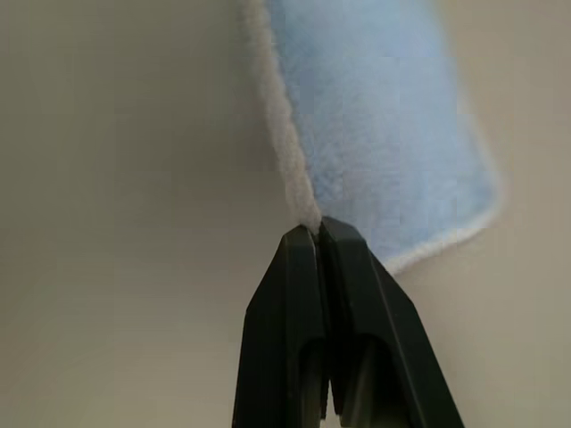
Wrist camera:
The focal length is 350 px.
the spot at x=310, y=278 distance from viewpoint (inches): 3
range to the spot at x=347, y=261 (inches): 3
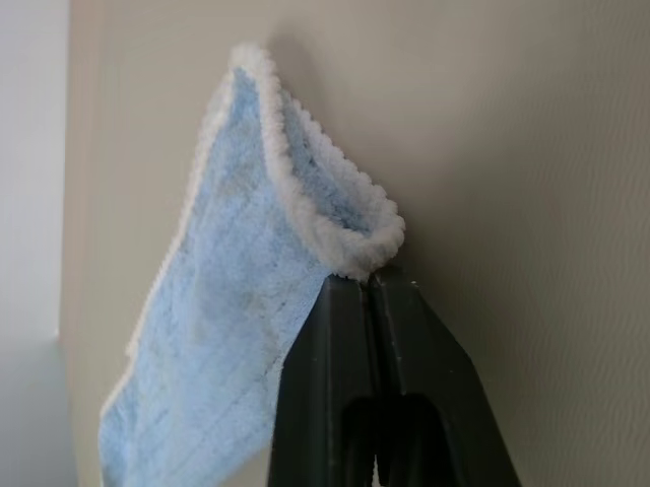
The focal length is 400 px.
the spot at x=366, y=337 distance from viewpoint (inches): 3
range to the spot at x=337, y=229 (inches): 4
